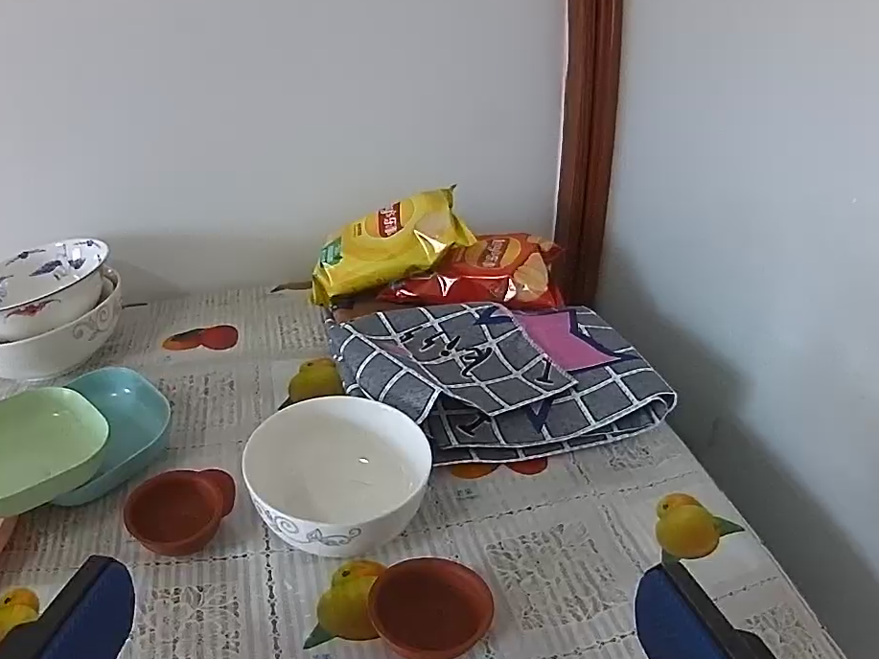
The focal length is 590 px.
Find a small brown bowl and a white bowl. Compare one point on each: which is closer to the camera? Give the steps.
Small brown bowl: at (429, 604), depth ≈ 33.2 cm
White bowl: at (334, 470), depth ≈ 42.6 cm
Comparison: 33.2 < 42.6
Closer: small brown bowl
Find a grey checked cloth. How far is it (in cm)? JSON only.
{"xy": [498, 384], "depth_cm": 49.7}
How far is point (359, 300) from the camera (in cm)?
66.2
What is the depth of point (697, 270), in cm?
58.6
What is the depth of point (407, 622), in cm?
32.3
